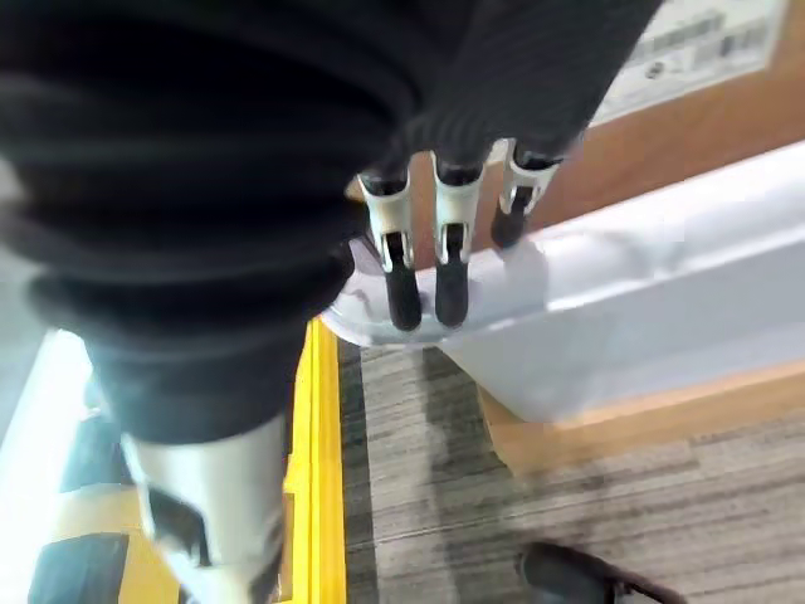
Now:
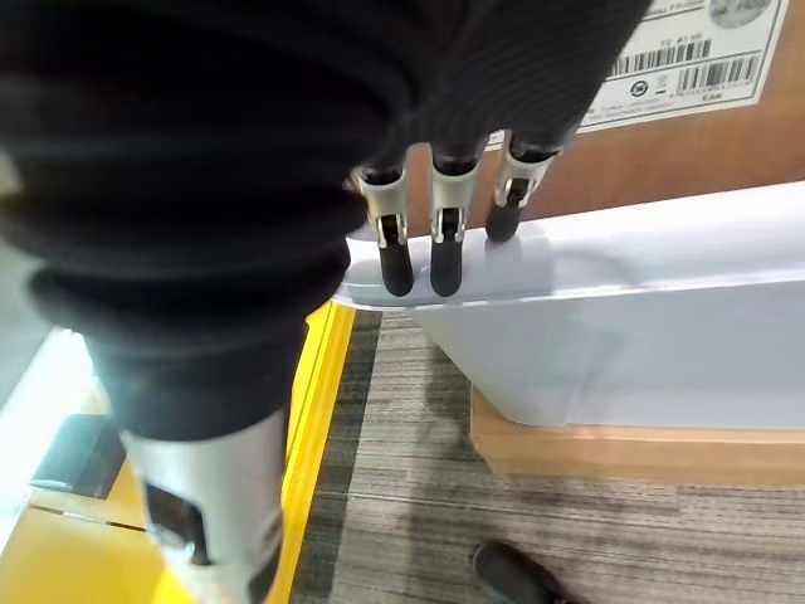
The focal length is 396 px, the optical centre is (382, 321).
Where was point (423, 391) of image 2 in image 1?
[422, 414]
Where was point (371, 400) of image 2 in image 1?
[372, 436]
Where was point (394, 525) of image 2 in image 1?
[430, 559]
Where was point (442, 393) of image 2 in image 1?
[441, 410]
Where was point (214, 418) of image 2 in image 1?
on the gripper
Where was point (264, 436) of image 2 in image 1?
on the gripper
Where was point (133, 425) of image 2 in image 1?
on the gripper
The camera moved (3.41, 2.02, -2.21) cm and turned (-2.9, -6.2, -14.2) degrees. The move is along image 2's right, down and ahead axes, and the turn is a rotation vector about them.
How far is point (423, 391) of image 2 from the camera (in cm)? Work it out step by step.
Same point in image 1: (422, 414)
Lens distortion: small
Corrected for the turn = (422, 414) rotated by (2.9, 6.2, 14.2) degrees = (443, 407)
Shift in x = 443 - 423 = 20 px
Pixels from centre = 443 - 382 = 61 px
Depth = (focal length · move right - pixels from centre · move ahead) / shift = (396 · 3.41 - 61 · (-2.21)) / 20 = (1350.36 - (-134.81)) / 20 = 1485.17 / 20 = 74.3 cm
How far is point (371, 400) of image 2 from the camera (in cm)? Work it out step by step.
Same point in image 1: (372, 436)
Lens distortion: small
Corrected for the turn = (372, 436) rotated by (2.9, 6.2, 14.2) degrees = (389, 414)
Shift in x = 389 - 371 = 18 px
Pixels from centre = 389 - 382 = 7 px
Depth = (focal length · move right - pixels from centre · move ahead) / shift = (396 · 3.41 - 7 · (-2.21)) / 18 = (1350.36 - (-15.47)) / 18 = 1365.83 / 18 = 75.9 cm
